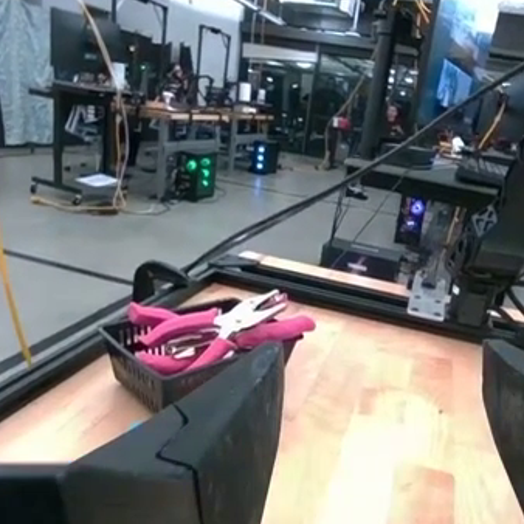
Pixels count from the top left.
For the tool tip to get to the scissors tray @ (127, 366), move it 0.184 m to the left, 0.164 m down and 0.270 m forward.
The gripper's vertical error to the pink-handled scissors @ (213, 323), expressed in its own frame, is 0.144 m down.
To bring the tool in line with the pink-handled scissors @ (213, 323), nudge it left.
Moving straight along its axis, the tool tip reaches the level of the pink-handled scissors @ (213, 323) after 0.313 m.
